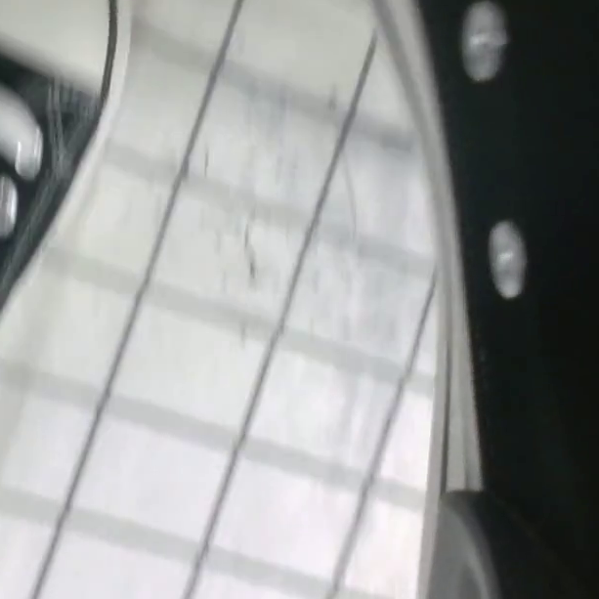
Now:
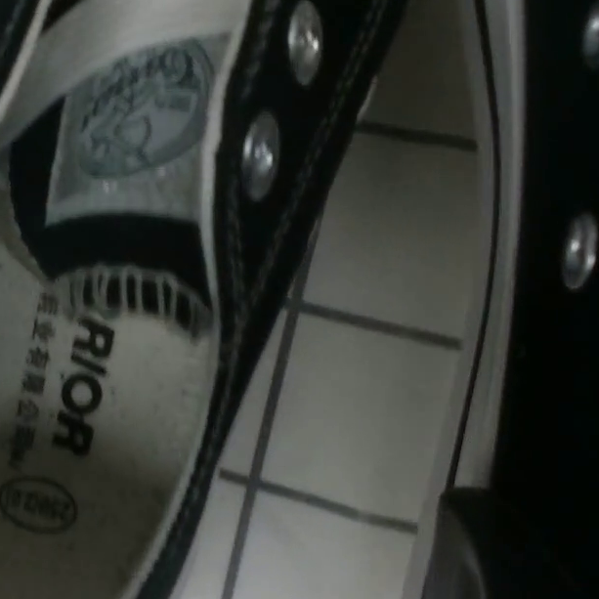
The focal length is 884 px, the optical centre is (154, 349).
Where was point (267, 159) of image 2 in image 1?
out of view
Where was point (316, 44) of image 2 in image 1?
out of view
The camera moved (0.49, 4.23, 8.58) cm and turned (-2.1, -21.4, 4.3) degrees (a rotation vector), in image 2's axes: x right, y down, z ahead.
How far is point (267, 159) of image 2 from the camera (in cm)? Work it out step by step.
Same point in image 1: out of view, so can't triangulate
Depth ≈ 11.5 cm
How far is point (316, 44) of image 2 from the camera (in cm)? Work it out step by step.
Same point in image 1: out of view, so can't triangulate
Depth ≈ 11.9 cm
